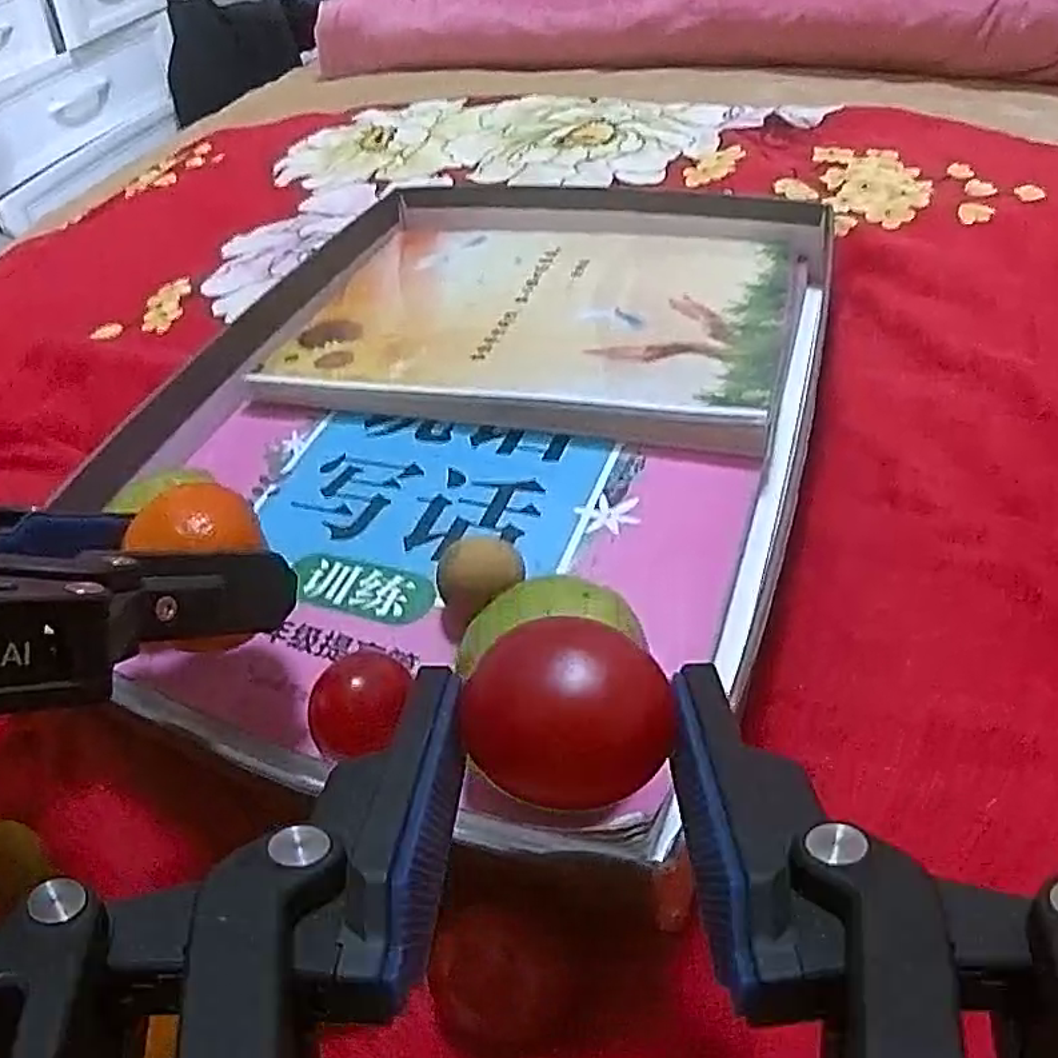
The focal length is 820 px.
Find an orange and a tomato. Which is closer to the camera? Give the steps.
Orange: at (198, 515), depth ≈ 20.0 cm
Tomato: at (569, 714), depth ≈ 10.5 cm
Comparison: 10.5 < 20.0
Closer to the camera: tomato
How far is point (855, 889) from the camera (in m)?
0.069
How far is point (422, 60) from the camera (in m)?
0.754
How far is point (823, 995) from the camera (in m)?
0.063
